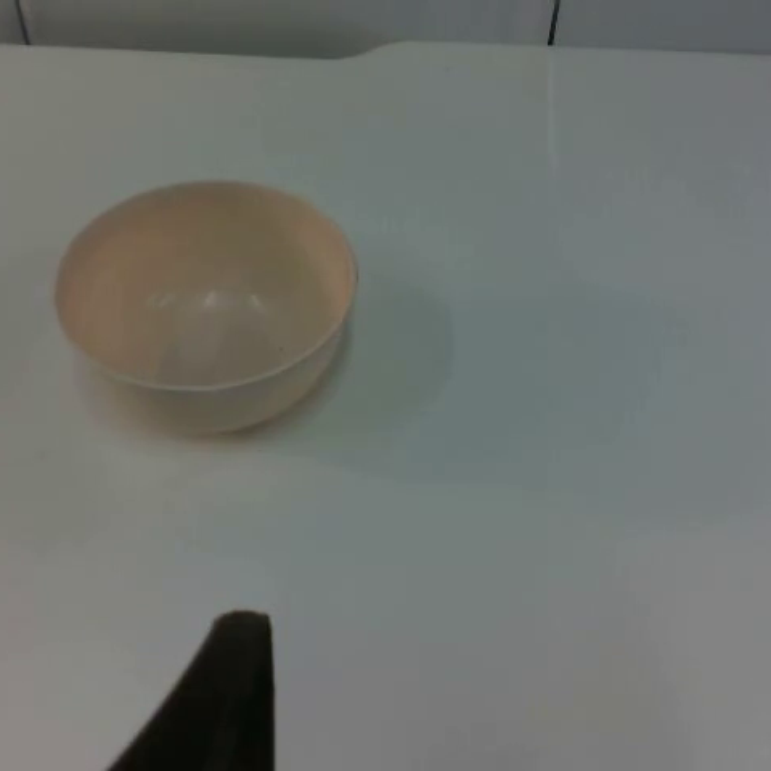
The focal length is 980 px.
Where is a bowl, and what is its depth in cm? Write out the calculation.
Pixel: (206, 301)
Opposite edges: (99, 215), (323, 372)
Apparent size = sqrt((323 - 99)^2 + (372 - 215)^2) = 274 px
Real size: about 13.9 cm
Depth = focal length * real size / apparent size = 980 * 13.9 / 274 = 49.7 cm
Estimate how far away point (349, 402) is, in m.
0.506
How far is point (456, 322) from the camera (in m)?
0.543
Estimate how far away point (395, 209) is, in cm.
60.7
